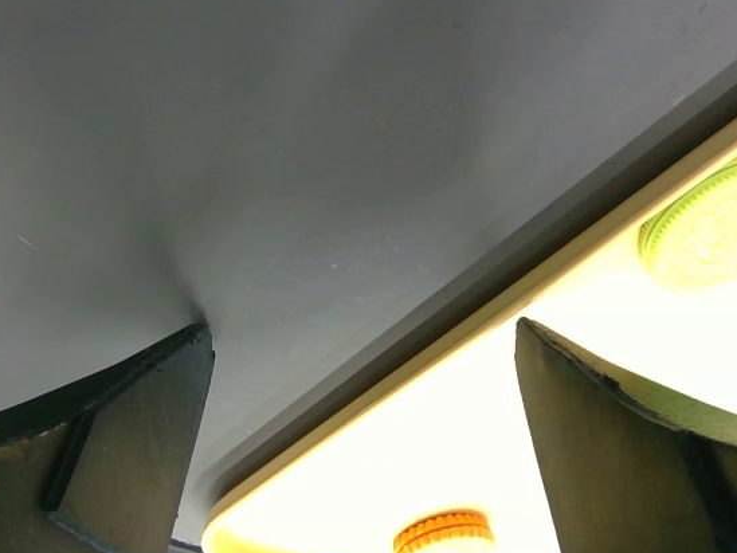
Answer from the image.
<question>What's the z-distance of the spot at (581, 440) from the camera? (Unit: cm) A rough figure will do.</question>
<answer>10 cm.</answer>
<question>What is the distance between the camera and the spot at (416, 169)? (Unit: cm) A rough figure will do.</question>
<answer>13 cm.</answer>
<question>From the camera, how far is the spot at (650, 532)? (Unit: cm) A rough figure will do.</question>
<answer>8 cm.</answer>
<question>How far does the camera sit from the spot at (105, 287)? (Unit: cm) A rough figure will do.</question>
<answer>13 cm.</answer>
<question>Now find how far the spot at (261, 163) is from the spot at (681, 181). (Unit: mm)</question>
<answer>101 mm.</answer>
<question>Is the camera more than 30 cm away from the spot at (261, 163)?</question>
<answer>Nope.</answer>
